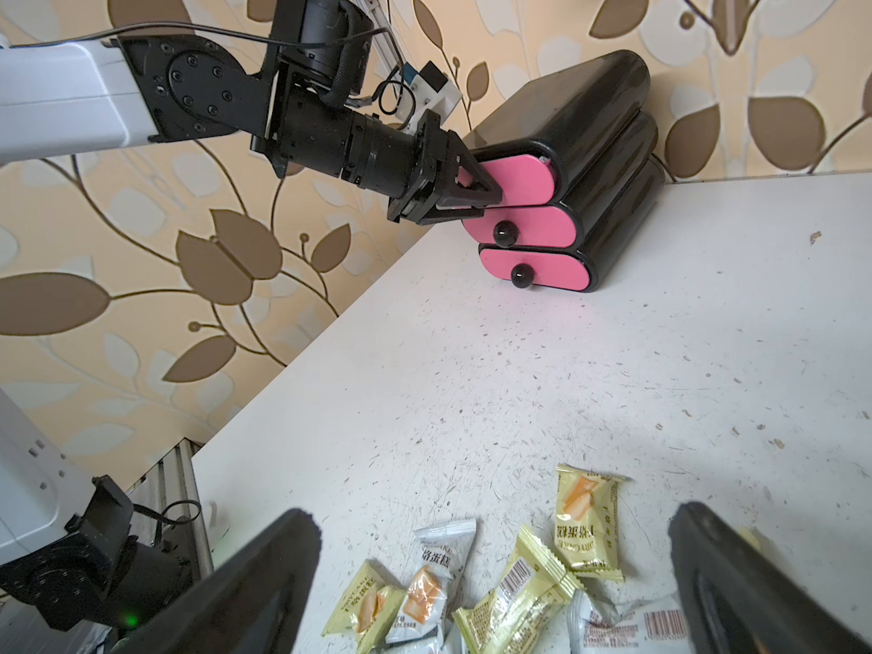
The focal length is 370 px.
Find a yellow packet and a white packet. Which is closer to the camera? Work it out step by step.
Yellow packet: at (585, 509), depth ≈ 26.4 cm
White packet: at (443, 543), depth ≈ 30.8 cm
Comparison: 26.4 < 30.8
Answer: yellow packet
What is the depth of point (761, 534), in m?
0.228
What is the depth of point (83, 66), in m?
0.228
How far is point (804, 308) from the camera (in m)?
0.316
